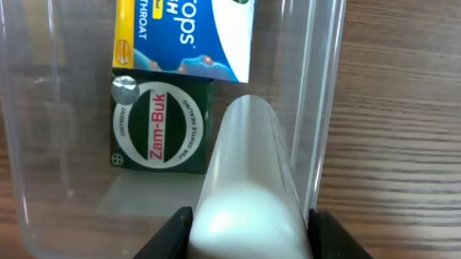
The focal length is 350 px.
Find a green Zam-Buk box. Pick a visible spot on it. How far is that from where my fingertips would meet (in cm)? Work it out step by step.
Where the fingertips would meet: at (260, 223), depth ≈ 9.5 cm
Green Zam-Buk box: at (161, 102), depth ≈ 20.5 cm
Forward = object depth − fingertip depth = 20.5 − 9.5 = 11.0 cm
Right of the fingertips ≈ -5.9 cm
Down from the fingertips ≈ -3.1 cm
Straight-line distance = √(forward² + right² + down²) = √(11.0² + (-5.9)² + (-3.1)²) = 12.9 cm
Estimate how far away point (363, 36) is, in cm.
23.9
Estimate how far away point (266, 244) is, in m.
0.080
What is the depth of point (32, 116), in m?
0.237
